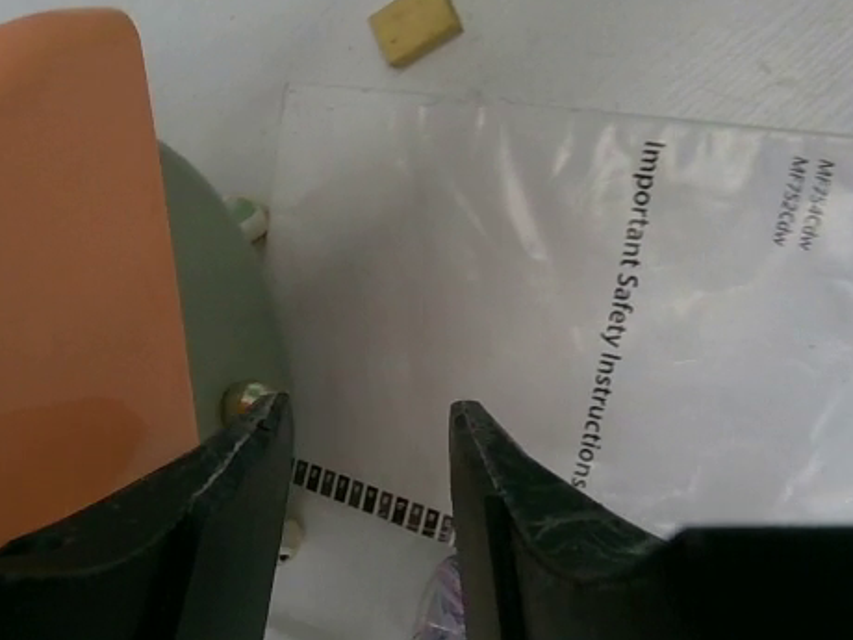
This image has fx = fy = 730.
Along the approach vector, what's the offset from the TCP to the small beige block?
Around 19.6 cm
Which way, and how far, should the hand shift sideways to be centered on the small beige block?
Right by 1.3 cm
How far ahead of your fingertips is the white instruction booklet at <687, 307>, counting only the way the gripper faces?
Around 9.4 cm
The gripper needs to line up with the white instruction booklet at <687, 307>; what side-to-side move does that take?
Right by 11.2 cm
